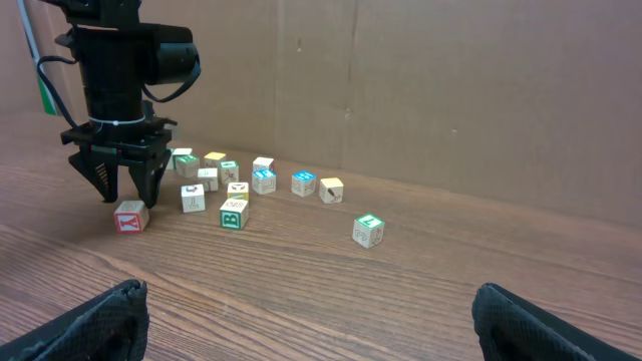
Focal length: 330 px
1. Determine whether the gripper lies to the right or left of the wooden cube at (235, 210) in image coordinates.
right
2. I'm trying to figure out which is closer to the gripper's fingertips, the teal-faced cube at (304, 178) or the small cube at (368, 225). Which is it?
the small cube
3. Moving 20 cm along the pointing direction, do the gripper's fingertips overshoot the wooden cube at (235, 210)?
no
